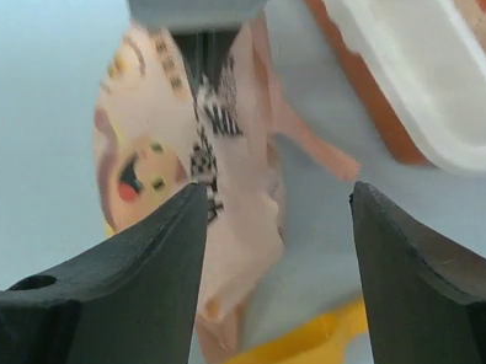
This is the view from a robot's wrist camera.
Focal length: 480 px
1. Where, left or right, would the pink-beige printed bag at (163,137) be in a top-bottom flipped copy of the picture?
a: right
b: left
b
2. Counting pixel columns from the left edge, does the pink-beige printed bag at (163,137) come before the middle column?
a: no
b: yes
b
